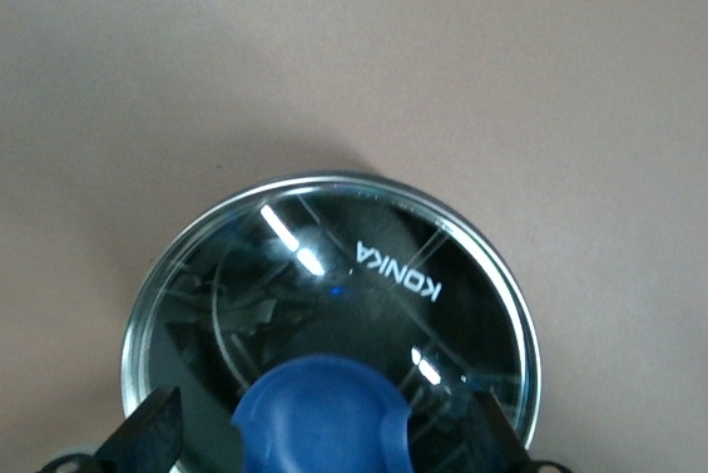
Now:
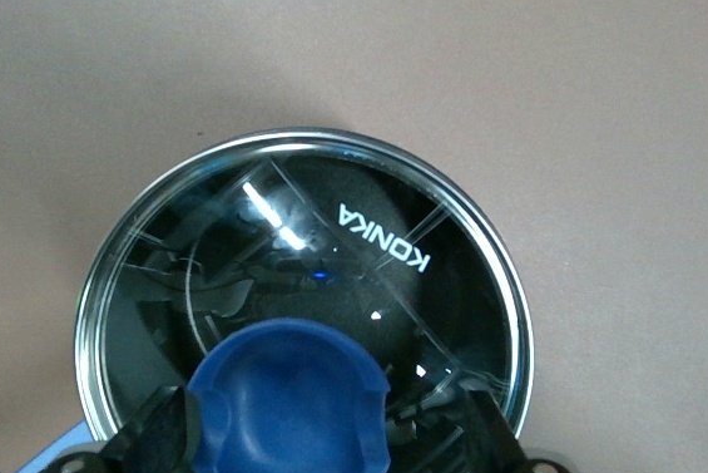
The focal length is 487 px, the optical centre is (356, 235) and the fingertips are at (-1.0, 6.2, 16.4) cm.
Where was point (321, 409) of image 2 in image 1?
[350, 433]
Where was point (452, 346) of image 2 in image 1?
[465, 355]
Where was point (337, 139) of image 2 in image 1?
[351, 182]
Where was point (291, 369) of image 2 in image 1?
[321, 400]
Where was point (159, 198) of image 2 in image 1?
[191, 241]
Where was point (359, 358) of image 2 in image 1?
[381, 387]
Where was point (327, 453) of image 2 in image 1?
[357, 470]
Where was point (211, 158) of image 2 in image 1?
[237, 204]
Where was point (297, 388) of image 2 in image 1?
[328, 416]
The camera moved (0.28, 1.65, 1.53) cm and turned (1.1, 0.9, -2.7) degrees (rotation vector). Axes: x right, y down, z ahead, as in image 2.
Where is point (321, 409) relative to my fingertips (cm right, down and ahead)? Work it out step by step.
Same point in image 1: (350, 433)
Lens distortion: small
With the camera's turn undone = (350, 433) rotated by (-1.1, -0.9, 2.7) degrees = (333, 443)
Shift in y = 443 - 409 = 34 px
Pixels from centre = 443 - 235 = 208 px
Depth = (focal length * move down - pixels from centre * move ahead) / shift = (487 * 1.65 - 208 * 1.53) / 34 = (803.55 - 318.24) / 34 = 485.31 / 34 = 14.3 cm
Right of the camera = (x - centre x) * depth / focal length = (321 - 356) * 14.3 / 487 = -1.0 cm
Down from the camera = (y - centre y) * depth / focal length = (409 - 235) * 14.3 / 487 = 5.1 cm
From the fingertips = (right, down, depth) - fingertips = (-1.0, 5.1, 14.3) - (-1.0, 6.2, 16.4) = (0.0, -1.1, -2.1) cm
Between the fingers? maybe
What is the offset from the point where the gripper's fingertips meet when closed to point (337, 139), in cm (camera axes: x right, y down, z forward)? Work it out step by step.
Same point in image 1: (351, 182)
Lens distortion: small
With the camera's turn undone = (351, 182) rotated by (-1.1, -0.9, 2.7) degrees = (346, 191)
Shift in y = 191 - 139 = 52 px
Pixels from centre = 191 - 235 = -44 px
Depth = (focal length * move down - pixels from centre * move ahead) / shift = (487 * 1.65 - (-44) * 1.53) / 52 = (803.55 - (-67.32)) / 52 = 870.87 / 52 = 16.7 cm
Right of the camera = (x - centre x) * depth / focal length = (337 - 356) * 16.7 / 487 = -0.7 cm
Down from the camera = (y - centre y) * depth / focal length = (139 - 235) * 16.7 / 487 = -3.3 cm
From the fingertips = (right, down, depth) - fingertips = (-0.7, -3.3, 16.7) - (-1.0, 6.2, 16.4) = (0.3, -9.5, 0.3) cm
Between the fingers? no
